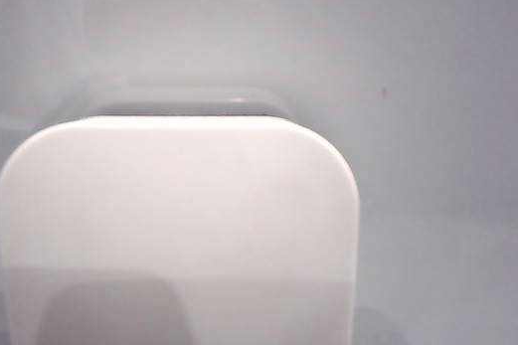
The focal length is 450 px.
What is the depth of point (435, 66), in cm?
10.1
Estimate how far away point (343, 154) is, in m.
0.104
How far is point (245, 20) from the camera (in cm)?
9.5
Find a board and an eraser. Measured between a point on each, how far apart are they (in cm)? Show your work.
Board: pixel (450, 113), depth ≈ 10.4 cm
Eraser: pixel (179, 273), depth ≈ 7.3 cm
Offset in the image plane ≈ 6.6 cm
Depth offset = 10.4 − 7.3 = 3.1 cm
Total distance = √(offset in the image plane² + depth offset²) = √(6.6² + 3.1²) = 7.3 cm
